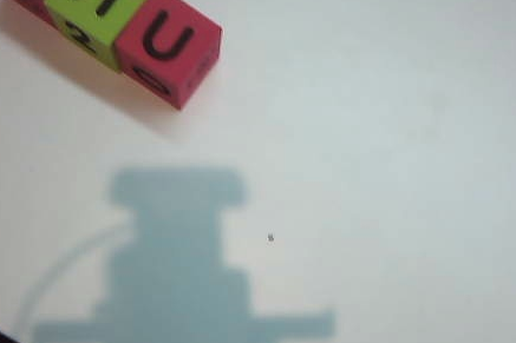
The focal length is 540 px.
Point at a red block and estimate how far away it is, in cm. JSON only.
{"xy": [169, 45], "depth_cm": 34.9}
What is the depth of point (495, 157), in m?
0.418
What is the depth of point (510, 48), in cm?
42.8
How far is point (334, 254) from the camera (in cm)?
39.6
